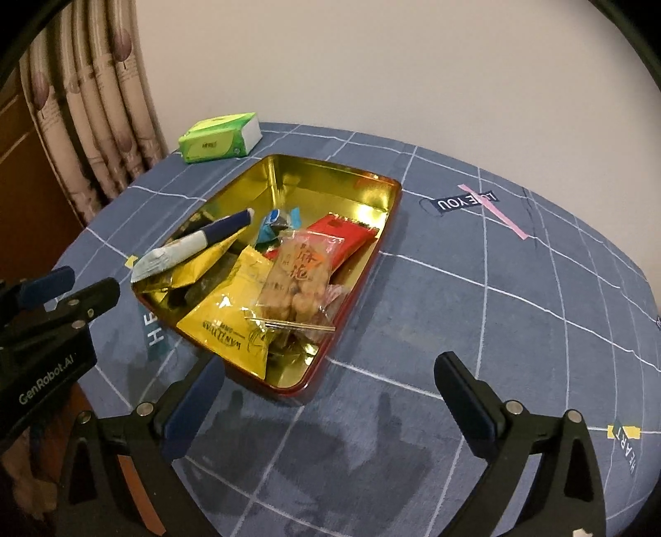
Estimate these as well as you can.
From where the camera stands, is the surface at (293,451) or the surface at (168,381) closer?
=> the surface at (293,451)
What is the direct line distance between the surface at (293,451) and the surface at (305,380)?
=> 6.5cm
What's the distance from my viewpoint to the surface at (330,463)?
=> 14.1cm
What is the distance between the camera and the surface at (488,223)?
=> 28.7cm
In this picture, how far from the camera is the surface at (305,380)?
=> 13.3cm
